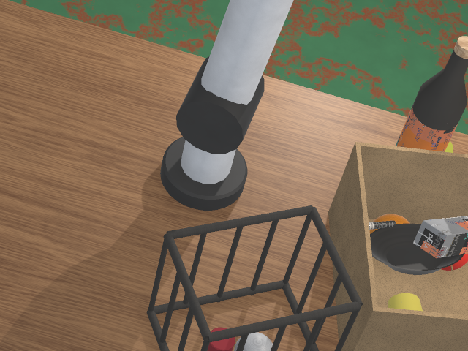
Seen from the camera, the plate at pixel column 404, row 252 lies at a depth of 1.8 metres.
Relative to the camera, the bottle at pixel column 438, row 104 sits at a depth of 1.8 metres.
The range from the camera to the battery at pixel column 382, row 224 is 1.8 metres.
